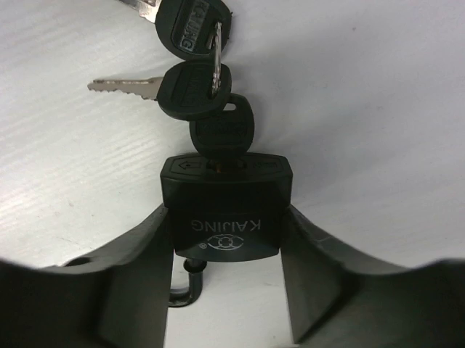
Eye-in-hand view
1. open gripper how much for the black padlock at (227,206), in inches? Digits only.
2.1
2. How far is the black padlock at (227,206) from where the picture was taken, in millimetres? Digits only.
122
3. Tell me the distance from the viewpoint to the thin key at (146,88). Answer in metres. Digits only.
0.124
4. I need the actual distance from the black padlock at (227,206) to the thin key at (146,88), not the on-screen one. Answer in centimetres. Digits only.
6.3
